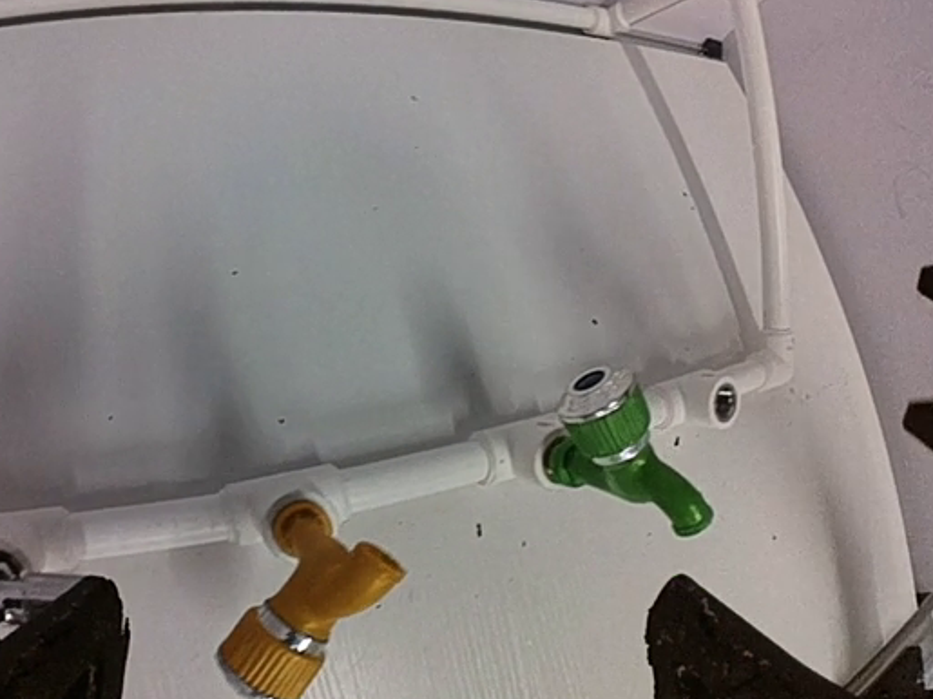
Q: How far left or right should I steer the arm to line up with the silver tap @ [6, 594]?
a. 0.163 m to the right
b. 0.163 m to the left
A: b. 0.163 m to the left
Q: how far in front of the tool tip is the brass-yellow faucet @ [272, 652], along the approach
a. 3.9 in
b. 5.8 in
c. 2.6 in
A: c. 2.6 in
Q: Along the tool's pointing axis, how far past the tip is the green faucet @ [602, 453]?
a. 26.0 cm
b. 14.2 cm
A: b. 14.2 cm
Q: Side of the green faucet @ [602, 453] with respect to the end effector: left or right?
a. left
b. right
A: b. right
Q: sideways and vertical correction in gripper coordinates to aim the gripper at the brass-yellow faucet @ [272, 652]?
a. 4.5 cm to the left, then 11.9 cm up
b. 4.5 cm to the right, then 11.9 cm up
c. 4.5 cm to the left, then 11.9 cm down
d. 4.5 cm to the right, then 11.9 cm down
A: c. 4.5 cm to the left, then 11.9 cm down
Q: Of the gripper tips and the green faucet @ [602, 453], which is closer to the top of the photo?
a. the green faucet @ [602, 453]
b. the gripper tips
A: a. the green faucet @ [602, 453]
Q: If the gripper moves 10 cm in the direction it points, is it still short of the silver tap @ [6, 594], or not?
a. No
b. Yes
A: a. No
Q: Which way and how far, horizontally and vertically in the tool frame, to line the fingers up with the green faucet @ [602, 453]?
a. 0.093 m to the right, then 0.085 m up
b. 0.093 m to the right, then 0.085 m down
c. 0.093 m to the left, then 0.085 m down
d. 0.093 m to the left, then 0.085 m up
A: b. 0.093 m to the right, then 0.085 m down
